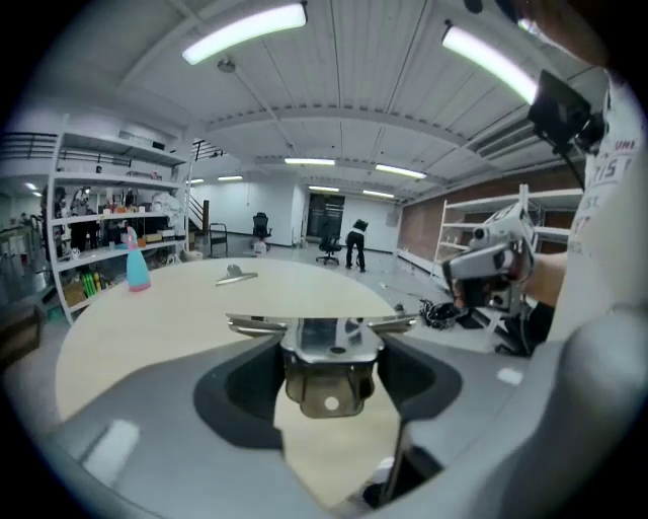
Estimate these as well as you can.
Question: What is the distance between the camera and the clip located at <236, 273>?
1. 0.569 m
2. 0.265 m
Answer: 1

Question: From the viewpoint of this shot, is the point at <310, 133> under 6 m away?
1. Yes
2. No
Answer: 1

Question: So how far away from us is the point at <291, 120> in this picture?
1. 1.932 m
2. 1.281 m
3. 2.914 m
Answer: 1

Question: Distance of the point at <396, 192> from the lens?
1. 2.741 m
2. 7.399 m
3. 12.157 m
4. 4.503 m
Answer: 4

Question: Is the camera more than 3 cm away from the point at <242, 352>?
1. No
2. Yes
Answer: 2

